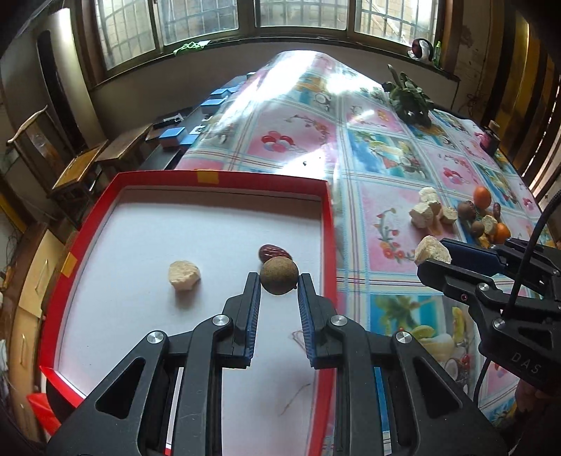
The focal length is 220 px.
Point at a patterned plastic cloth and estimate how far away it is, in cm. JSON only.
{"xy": [306, 116], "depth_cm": 32.4}
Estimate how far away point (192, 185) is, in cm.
23.0
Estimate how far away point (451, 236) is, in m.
0.202
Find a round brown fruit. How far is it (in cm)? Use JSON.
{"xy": [279, 271], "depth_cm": 11.3}
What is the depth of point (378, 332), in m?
0.150
